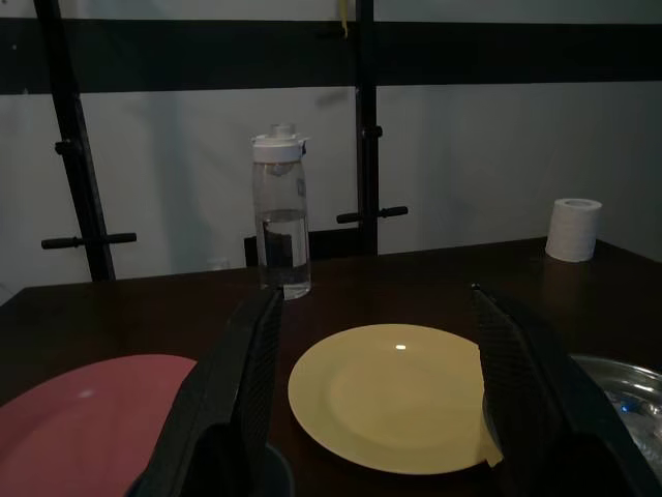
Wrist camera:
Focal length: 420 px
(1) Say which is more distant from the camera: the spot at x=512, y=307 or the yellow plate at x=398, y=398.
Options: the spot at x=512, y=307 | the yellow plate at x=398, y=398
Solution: the yellow plate at x=398, y=398
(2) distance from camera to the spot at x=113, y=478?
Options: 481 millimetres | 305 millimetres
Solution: 305 millimetres
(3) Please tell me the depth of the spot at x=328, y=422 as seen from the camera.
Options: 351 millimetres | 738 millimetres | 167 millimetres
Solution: 351 millimetres
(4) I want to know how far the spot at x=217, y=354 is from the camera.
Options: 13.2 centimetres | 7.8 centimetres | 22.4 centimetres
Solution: 7.8 centimetres
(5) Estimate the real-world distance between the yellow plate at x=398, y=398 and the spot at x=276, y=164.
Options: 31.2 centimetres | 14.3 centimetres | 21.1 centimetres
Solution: 31.2 centimetres
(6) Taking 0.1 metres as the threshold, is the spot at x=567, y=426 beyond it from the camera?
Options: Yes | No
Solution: No
